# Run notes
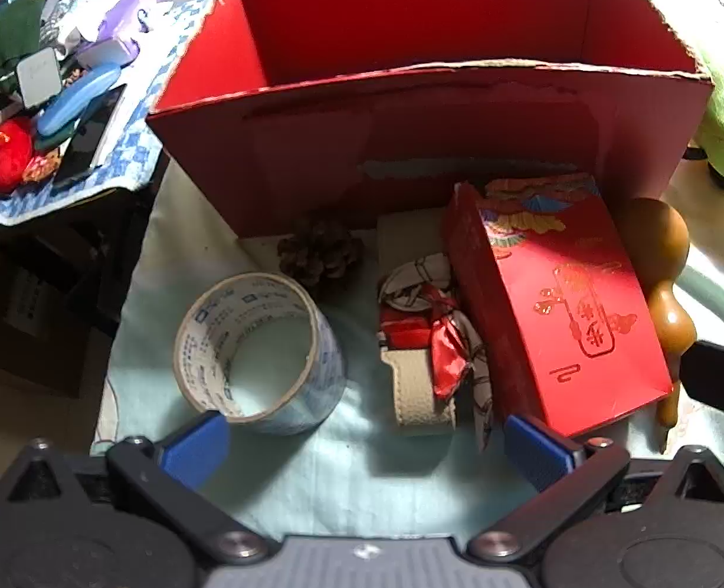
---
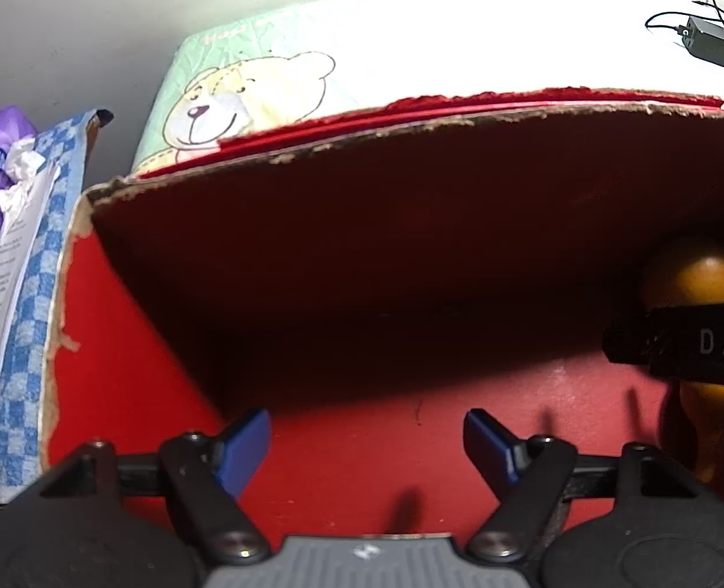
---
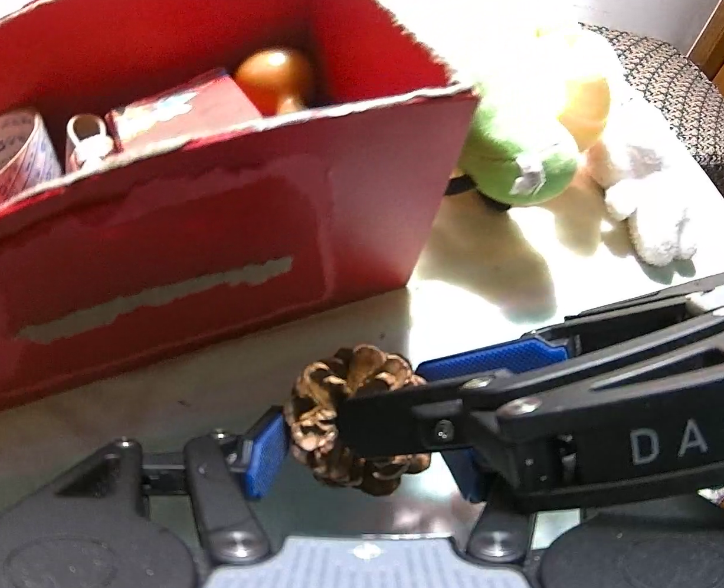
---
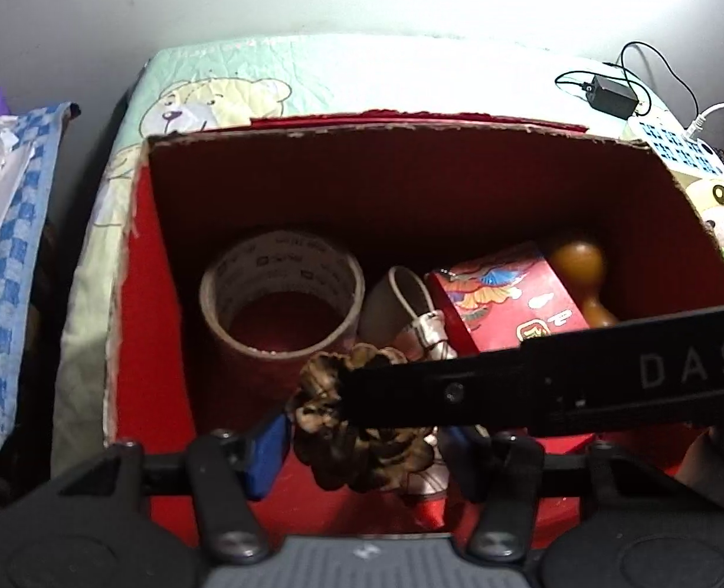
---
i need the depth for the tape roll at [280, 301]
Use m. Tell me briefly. Roughly 0.288 m from the viewpoint.
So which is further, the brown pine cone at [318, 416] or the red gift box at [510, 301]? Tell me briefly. That would be the red gift box.
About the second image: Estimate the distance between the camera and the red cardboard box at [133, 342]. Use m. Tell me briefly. 0.144 m.
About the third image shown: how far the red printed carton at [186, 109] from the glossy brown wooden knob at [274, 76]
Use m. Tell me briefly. Just about 0.059 m.
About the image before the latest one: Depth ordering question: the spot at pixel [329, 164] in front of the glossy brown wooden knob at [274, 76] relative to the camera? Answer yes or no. yes
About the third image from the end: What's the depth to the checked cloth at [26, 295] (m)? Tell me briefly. About 0.300 m from the camera.
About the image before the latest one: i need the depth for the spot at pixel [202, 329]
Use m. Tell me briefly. Roughly 0.195 m.
